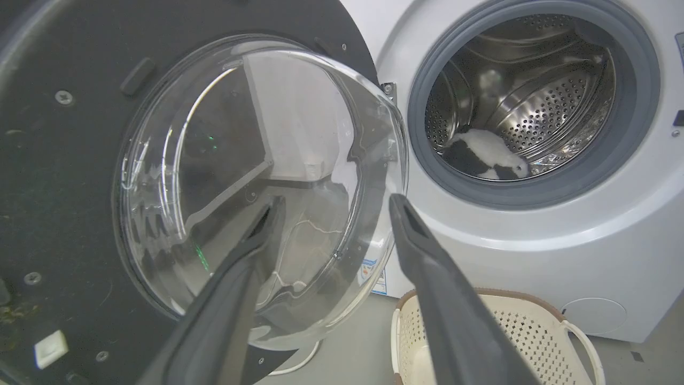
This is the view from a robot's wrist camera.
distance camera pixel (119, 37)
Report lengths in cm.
Its depth is about 16cm.

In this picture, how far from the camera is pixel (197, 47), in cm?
19cm, roughly.

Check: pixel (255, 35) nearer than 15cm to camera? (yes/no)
No.

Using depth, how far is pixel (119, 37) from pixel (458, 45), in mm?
Estimated: 403mm.

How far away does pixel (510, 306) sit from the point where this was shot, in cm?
Approximately 51cm.

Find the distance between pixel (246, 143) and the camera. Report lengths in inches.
Pixel (246, 143) sits about 9in away.

